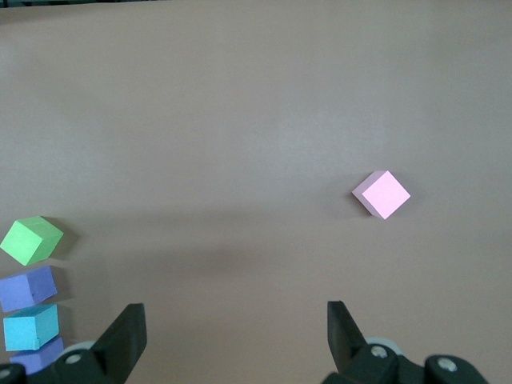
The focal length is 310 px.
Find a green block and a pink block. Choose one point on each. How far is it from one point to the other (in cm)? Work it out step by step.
Green block: pixel (30, 239), depth ≈ 54.8 cm
Pink block: pixel (382, 195), depth ≈ 51.9 cm
Offset in the image plane ≈ 62.1 cm
Depth offset = 54.8 - 51.9 = 2.9 cm
Total distance = √(offset in the image plane² + depth offset²) = √(62.1² + 2.9²) = 62.2 cm
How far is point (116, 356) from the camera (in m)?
0.118
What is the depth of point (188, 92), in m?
0.585
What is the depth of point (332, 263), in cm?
59.3
